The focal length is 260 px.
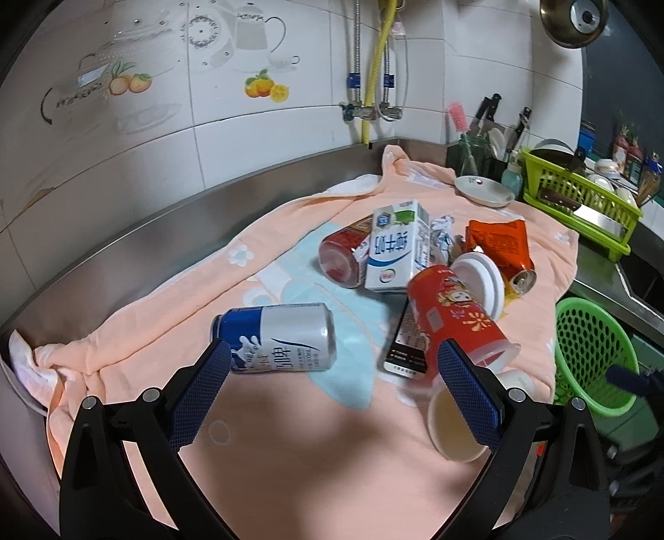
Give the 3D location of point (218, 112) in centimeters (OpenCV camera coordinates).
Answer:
(-18.2, -24.3, 31.7)

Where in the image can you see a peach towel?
(291, 478)

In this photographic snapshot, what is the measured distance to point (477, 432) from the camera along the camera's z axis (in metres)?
0.064

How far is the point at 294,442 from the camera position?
18.2cm

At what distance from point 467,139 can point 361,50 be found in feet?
1.371

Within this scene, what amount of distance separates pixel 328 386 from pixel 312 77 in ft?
1.788

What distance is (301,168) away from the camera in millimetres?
483

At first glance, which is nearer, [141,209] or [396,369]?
[396,369]

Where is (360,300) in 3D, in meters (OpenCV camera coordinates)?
(0.034, 0.040, 0.324)

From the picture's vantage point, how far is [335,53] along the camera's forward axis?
42.9 cm

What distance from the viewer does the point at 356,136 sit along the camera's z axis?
0.609m

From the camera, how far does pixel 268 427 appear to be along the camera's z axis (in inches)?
7.55

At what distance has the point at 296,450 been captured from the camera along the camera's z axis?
0.176 metres

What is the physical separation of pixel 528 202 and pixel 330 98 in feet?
1.837

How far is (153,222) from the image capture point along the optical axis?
29.0 cm

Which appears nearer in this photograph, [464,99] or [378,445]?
[378,445]

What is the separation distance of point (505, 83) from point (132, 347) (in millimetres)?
1190

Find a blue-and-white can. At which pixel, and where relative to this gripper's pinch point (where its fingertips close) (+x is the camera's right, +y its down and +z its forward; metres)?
[282,339], offset (-0.043, 0.024, 0.075)

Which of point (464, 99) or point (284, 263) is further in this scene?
point (464, 99)
